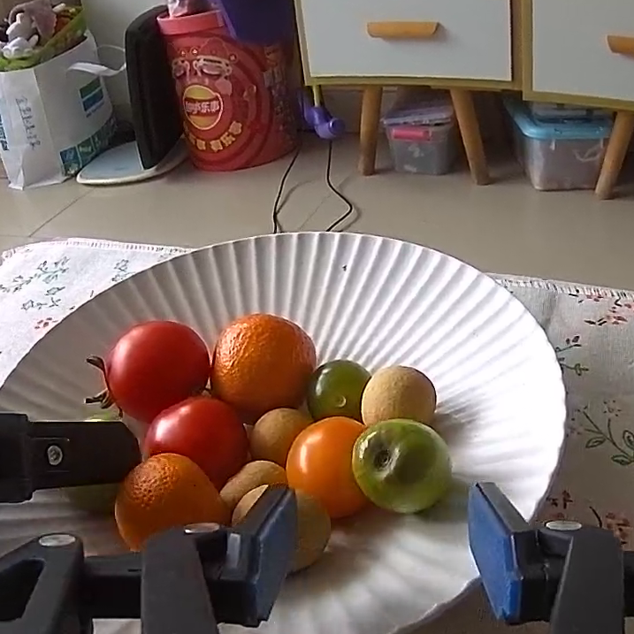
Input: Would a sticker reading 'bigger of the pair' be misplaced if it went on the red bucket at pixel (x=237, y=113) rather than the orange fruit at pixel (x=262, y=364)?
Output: No.
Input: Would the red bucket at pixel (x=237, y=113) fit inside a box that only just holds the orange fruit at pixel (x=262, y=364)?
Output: No.
